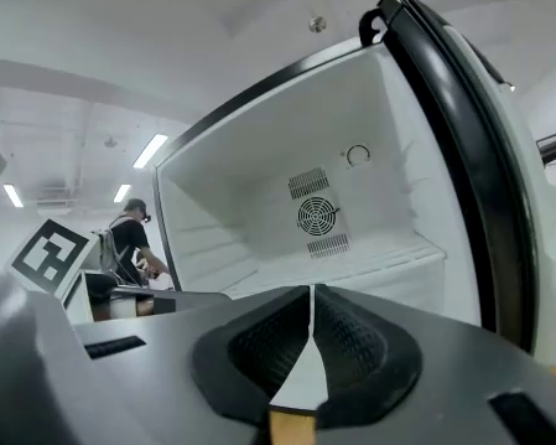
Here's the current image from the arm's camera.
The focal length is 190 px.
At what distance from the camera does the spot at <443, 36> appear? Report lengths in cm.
6.3 cm.

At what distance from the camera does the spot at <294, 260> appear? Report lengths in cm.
42.2 cm.

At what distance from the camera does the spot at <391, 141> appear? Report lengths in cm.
21.0 cm.

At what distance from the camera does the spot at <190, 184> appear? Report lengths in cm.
34.2 cm.

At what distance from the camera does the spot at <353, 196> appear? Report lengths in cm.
34.1 cm.

